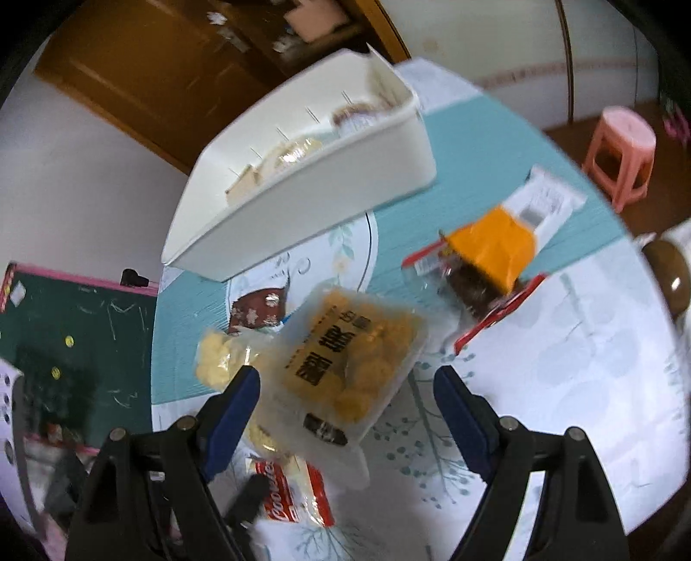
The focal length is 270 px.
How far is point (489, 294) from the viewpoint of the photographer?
0.134 m

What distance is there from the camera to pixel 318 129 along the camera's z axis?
0.340 metres

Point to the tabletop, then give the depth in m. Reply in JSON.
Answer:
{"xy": [561, 367], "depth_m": 0.119}

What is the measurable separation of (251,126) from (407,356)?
401mm

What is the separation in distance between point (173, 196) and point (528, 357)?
163.9 centimetres

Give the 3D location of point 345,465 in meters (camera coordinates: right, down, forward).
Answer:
(0.000, 0.082, 0.110)

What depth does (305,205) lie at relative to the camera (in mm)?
211

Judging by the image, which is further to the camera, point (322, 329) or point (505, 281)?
point (322, 329)

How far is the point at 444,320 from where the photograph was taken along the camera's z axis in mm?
171

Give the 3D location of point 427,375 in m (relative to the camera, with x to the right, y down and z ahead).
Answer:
(0.054, 0.052, 0.164)

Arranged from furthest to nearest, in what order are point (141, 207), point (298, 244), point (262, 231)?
point (141, 207), point (298, 244), point (262, 231)

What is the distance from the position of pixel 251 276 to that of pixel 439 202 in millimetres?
217

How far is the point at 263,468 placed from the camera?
0.608 feet

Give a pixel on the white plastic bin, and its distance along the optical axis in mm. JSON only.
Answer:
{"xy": [302, 172], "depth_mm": 176}

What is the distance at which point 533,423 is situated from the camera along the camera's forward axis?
0.118 meters

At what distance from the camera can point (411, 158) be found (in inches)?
6.86

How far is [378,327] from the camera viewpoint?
0.150 m

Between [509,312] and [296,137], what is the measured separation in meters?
0.392

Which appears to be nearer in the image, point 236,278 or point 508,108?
point 508,108
